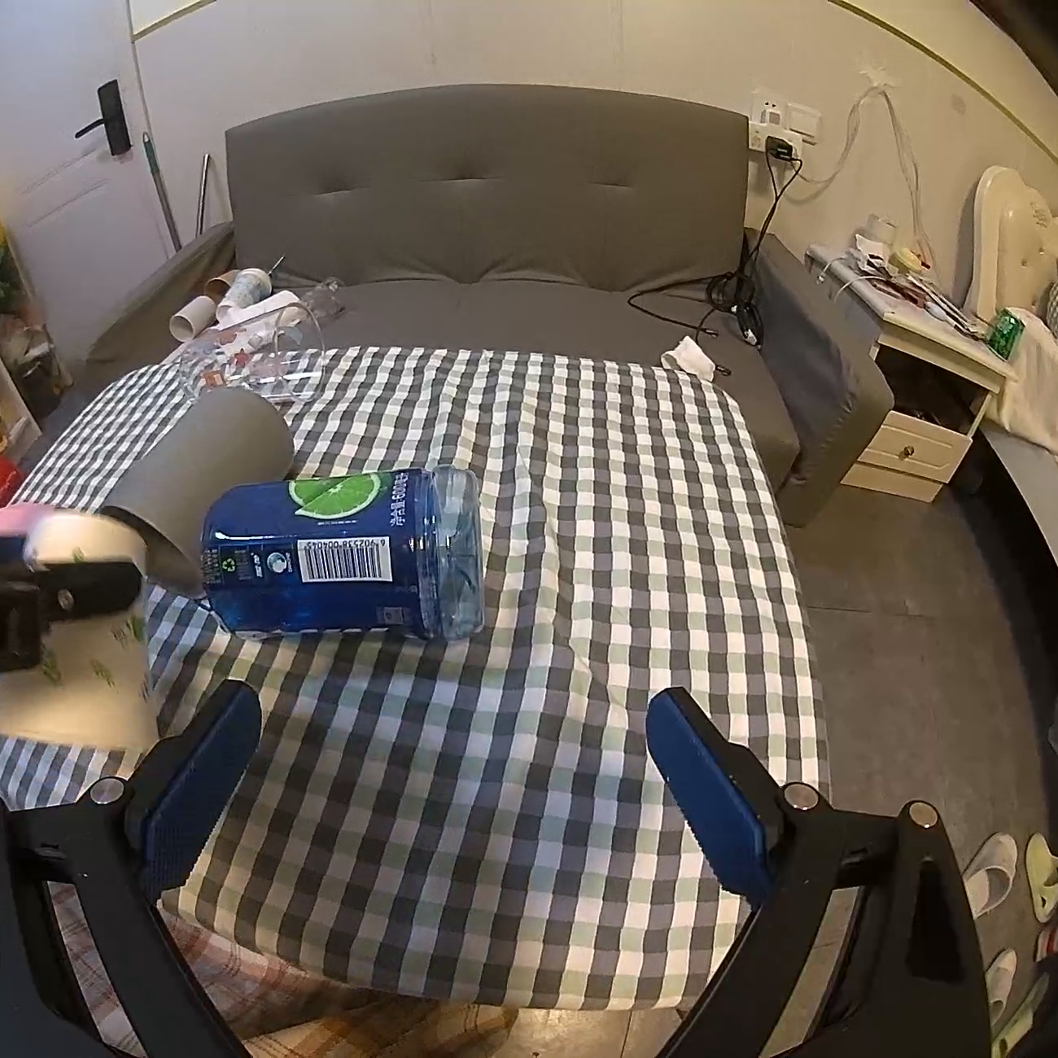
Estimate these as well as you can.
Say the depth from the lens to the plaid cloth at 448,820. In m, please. 0.168 m
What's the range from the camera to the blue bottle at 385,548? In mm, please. 173 mm
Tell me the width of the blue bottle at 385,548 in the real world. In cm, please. 5.8 cm
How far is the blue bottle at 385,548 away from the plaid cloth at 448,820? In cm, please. 10.3 cm
